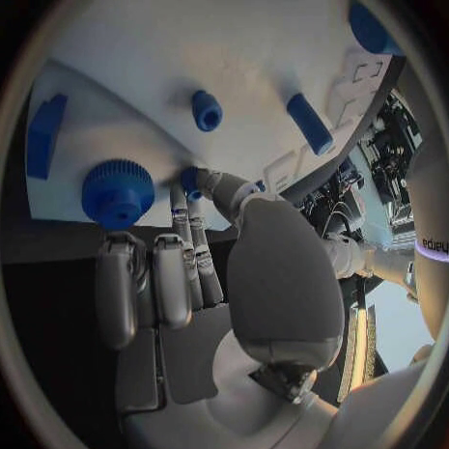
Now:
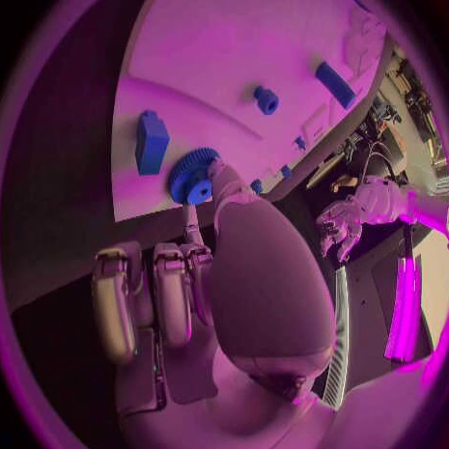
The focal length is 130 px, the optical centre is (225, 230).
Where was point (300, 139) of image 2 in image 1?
[261, 183]
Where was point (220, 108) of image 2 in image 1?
[142, 110]
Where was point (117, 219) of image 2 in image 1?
[33, 216]
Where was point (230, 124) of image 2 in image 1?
[163, 138]
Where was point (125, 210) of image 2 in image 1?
[39, 209]
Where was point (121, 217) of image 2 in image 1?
[36, 215]
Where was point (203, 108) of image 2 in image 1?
[123, 106]
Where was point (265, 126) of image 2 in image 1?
[213, 154]
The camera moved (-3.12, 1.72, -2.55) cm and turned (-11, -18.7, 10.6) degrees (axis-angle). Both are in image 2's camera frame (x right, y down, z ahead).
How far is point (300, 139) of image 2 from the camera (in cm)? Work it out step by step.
Same point in image 1: (261, 183)
Lens distortion: too large to triangulate
Depth ≈ 18.5 cm
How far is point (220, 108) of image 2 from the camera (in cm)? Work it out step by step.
Same point in image 1: (142, 110)
Lens distortion: too large to triangulate
Depth ≈ 7.5 cm
